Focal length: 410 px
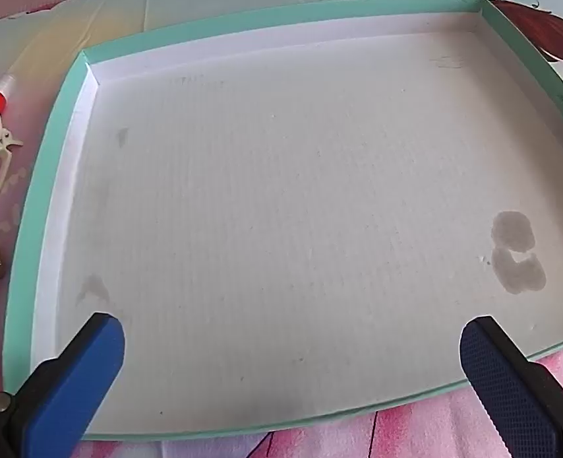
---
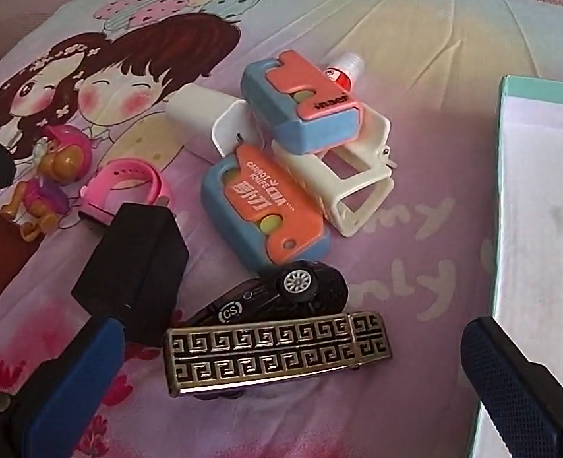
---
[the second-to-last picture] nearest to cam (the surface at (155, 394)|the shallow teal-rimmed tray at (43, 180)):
The surface at (155, 394)
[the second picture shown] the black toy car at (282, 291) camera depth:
0.14 m
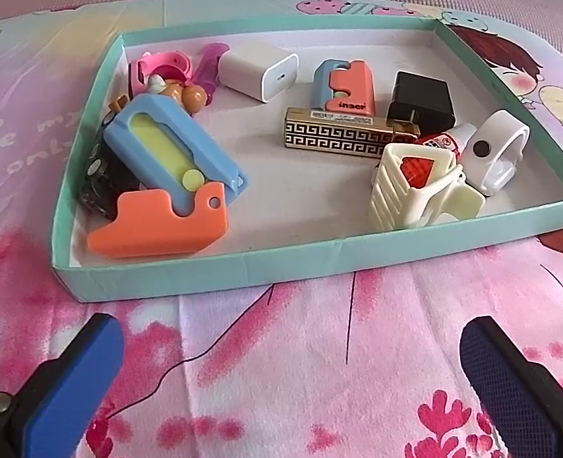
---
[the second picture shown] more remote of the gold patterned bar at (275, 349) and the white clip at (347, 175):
The white clip
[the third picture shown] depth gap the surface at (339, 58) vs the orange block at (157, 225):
0.14 m
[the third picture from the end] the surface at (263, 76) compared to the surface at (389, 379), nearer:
The surface at (389, 379)
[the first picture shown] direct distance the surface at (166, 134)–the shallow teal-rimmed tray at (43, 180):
0.07 m
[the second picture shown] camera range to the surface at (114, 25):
0.36 m
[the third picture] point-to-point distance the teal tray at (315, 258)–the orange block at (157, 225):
0.07 m
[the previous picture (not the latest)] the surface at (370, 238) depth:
0.18 m
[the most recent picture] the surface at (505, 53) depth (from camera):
0.34 m
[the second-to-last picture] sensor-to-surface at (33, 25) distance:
0.70 m
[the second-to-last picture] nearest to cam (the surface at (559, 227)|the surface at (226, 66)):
The surface at (559, 227)
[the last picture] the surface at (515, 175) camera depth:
0.23 m
